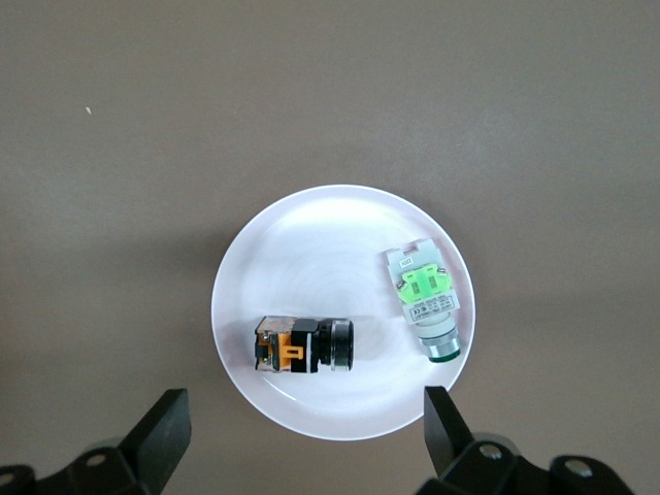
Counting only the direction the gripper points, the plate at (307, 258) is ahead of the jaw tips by 5.2in.
